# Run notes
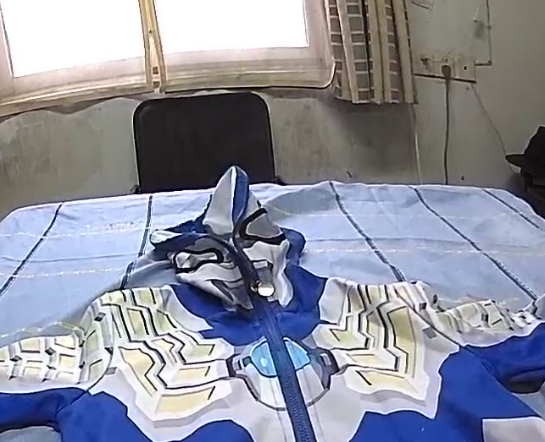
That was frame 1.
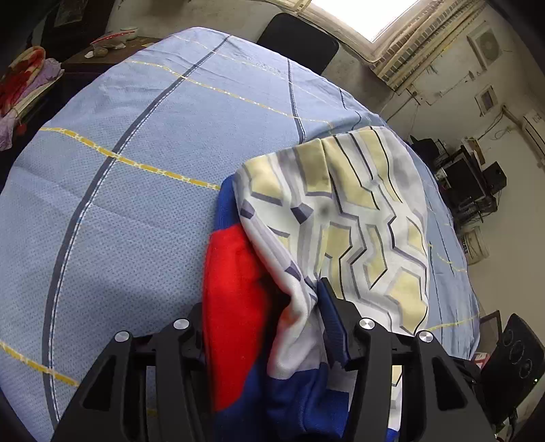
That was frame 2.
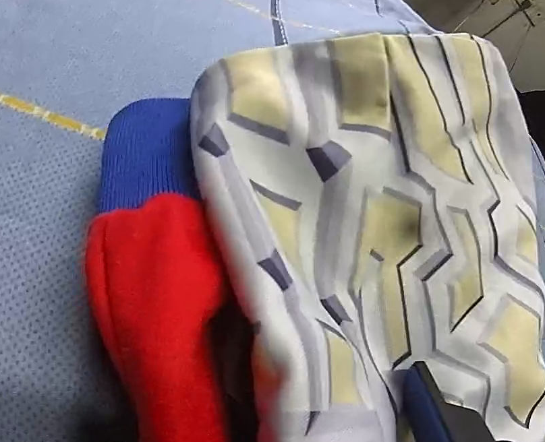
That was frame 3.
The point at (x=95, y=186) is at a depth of 14 cm.
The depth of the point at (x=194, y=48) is 21 cm.
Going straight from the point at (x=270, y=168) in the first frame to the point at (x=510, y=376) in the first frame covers 132 cm.
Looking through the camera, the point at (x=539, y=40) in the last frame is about 131 cm away.
